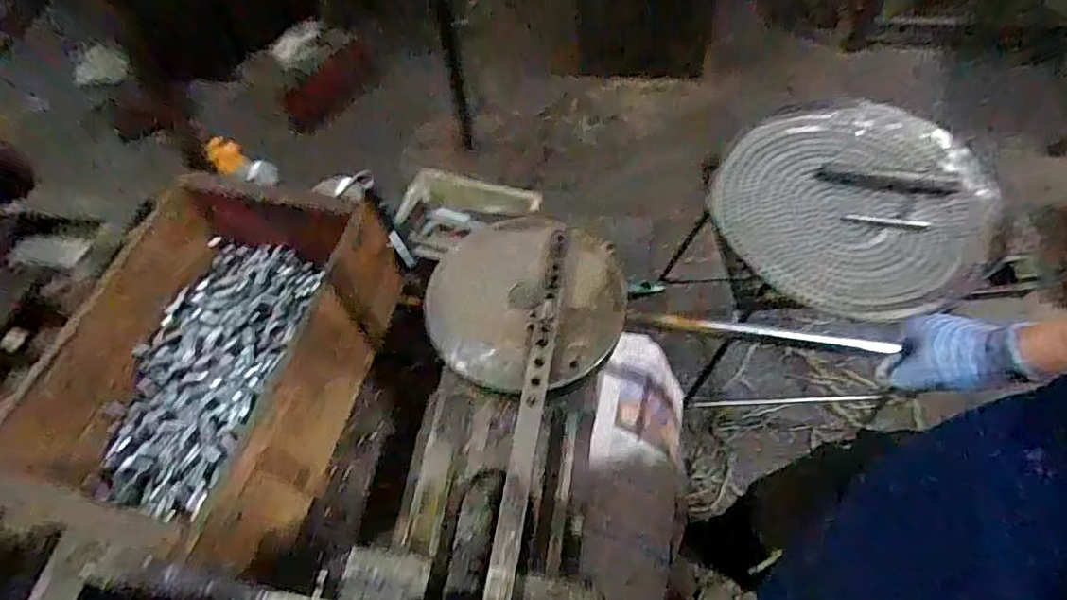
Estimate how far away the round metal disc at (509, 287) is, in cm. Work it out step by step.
Opposite edges: (423, 304), (627, 304)
Physical span: about 19.7 cm
Apparent span = 627 - 423 = 204 px
Focal length: about 560 px
Depth = focal length * physical span / apparent span = 560 * 19.7 / 204 = 54.1 cm
